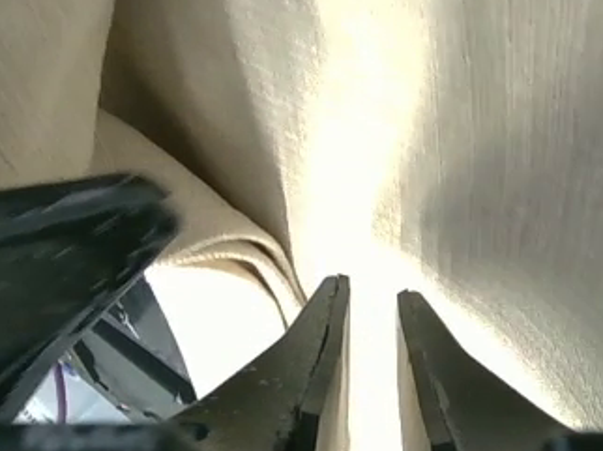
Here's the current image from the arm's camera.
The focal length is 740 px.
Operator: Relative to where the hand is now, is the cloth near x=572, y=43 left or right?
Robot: Right
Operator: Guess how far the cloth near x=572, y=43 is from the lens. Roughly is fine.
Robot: About 10 cm
